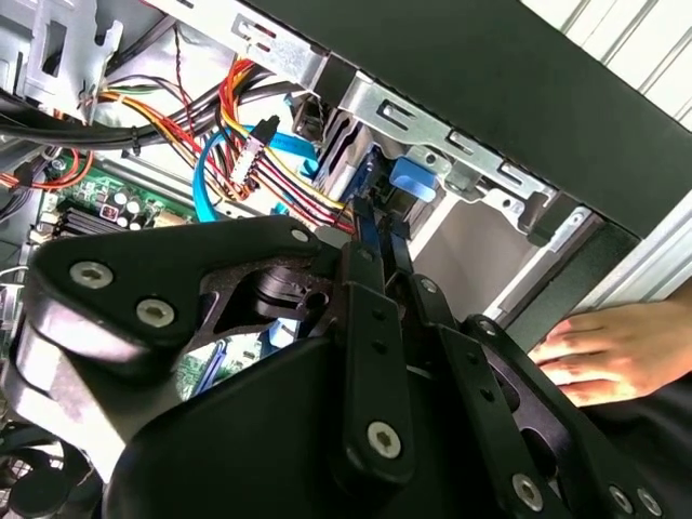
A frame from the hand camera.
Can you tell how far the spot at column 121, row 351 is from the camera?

6.5 centimeters

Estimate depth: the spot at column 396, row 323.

9.3 centimeters

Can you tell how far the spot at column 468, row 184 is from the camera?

15.7 centimeters

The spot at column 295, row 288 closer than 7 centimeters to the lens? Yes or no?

no

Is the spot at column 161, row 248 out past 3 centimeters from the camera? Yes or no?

yes

